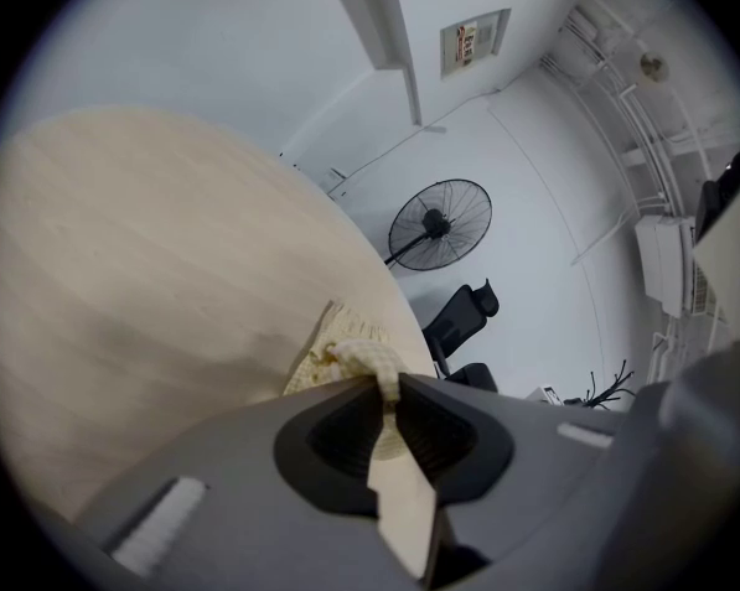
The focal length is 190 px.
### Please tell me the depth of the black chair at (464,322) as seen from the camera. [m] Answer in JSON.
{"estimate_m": 1.234}

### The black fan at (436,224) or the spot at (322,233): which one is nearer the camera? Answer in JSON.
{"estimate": "spot at (322,233)"}

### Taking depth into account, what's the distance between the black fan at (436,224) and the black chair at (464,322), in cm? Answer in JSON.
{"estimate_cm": 71.8}

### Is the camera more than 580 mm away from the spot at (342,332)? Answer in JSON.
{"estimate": false}

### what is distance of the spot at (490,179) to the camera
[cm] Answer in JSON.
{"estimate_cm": 119.6}

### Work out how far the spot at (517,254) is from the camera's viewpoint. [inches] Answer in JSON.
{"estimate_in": 52.0}

